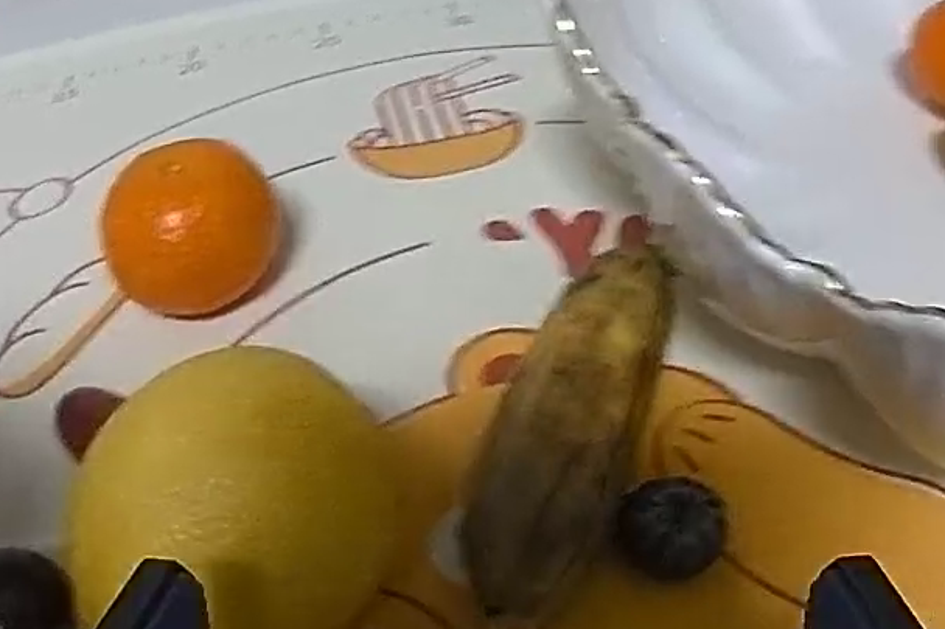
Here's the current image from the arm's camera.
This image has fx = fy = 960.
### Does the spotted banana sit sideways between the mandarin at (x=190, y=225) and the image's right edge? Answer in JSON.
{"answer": "yes"}

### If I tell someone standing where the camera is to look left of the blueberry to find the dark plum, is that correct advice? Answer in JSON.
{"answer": "yes"}

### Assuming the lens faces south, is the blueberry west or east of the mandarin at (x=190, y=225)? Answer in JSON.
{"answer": "west"}

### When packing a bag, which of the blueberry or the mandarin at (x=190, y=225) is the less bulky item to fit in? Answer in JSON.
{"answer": "the blueberry"}

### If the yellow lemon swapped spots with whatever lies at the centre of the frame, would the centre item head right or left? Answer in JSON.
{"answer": "left"}

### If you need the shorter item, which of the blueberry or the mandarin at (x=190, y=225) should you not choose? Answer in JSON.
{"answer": "the mandarin"}

